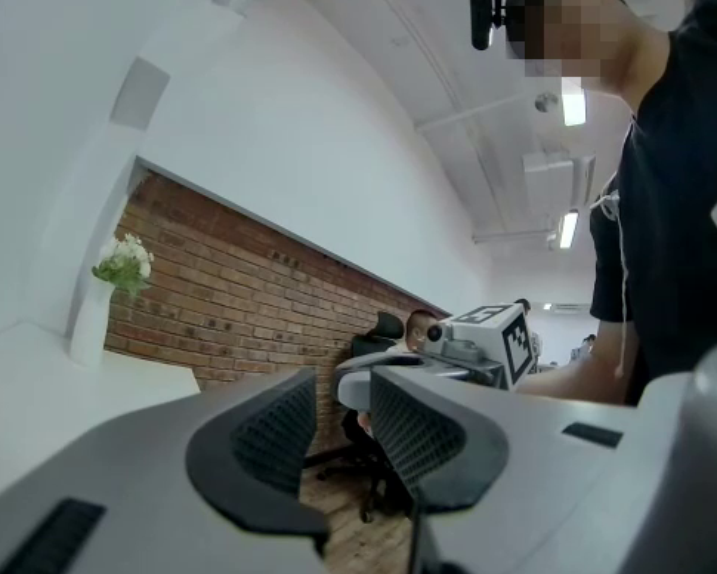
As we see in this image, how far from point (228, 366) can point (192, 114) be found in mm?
1045

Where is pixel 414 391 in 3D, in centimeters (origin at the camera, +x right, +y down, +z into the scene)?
(2.3, 4.3, 8.7)

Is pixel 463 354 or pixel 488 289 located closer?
pixel 463 354

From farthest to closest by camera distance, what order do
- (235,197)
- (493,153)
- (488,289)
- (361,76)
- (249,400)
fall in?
1. (488,289)
2. (493,153)
3. (361,76)
4. (235,197)
5. (249,400)

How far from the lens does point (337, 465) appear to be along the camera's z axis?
1.323 m

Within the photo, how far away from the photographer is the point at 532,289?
367.4cm

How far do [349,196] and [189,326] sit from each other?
40.71 inches

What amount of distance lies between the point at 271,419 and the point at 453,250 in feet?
9.129

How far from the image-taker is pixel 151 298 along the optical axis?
2.095 ft

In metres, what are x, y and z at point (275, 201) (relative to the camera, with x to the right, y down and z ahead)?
(-0.357, -0.365, 0.879)

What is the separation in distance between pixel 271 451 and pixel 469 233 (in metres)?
3.569

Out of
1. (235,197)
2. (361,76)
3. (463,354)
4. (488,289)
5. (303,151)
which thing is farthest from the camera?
(488,289)

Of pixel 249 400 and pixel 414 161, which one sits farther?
pixel 414 161

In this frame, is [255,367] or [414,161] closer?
[255,367]

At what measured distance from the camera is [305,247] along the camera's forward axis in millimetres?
1156

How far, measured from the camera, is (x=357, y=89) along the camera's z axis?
1.174 m

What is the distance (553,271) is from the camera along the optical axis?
3.415m

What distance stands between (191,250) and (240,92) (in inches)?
27.67

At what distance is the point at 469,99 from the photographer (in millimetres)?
1469

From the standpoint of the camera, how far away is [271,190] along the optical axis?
2.805 ft

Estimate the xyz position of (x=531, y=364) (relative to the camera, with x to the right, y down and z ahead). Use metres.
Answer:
(0.170, 0.079, 0.187)

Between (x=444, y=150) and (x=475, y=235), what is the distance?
1736 mm

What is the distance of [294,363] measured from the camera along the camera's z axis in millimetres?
1164
